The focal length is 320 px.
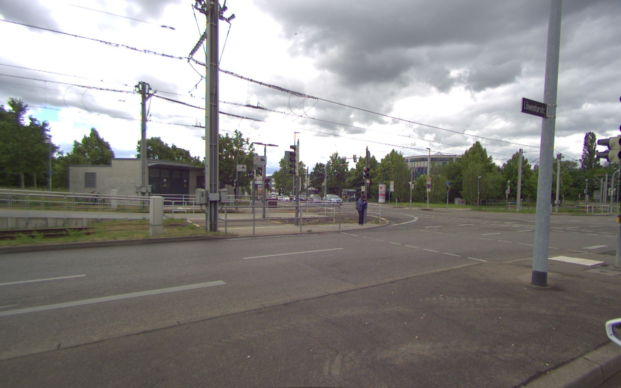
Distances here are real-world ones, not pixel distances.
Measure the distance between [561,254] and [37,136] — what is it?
109ft

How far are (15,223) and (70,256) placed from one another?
8.67 metres

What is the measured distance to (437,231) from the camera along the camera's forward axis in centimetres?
1282

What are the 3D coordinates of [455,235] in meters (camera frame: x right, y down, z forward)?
(5.36, 1.40, 11.98)

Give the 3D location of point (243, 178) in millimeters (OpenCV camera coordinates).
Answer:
(-7242, -1818, 33213)

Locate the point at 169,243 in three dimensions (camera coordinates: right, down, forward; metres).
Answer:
(-3.94, 1.25, 8.79)

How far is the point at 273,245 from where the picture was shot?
886 cm

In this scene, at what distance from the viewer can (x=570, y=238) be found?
457 inches

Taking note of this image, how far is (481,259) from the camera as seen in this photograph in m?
7.43

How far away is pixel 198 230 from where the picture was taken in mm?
10689

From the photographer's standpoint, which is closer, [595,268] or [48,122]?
[595,268]

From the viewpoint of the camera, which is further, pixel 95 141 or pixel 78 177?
pixel 95 141

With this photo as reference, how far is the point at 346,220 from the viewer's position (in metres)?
17.3

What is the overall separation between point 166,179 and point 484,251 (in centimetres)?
2741

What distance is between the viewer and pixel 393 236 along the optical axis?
1125 cm

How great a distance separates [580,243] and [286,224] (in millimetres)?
10845

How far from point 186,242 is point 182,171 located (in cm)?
2446

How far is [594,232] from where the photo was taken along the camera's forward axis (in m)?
13.8

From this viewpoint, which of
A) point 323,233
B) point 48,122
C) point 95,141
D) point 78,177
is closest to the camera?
point 323,233

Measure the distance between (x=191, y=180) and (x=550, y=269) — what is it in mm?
31389

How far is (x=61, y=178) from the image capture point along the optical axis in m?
33.5

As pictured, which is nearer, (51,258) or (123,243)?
(51,258)

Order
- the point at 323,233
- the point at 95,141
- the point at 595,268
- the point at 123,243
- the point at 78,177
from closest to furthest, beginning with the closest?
the point at 595,268 → the point at 123,243 → the point at 323,233 → the point at 78,177 → the point at 95,141
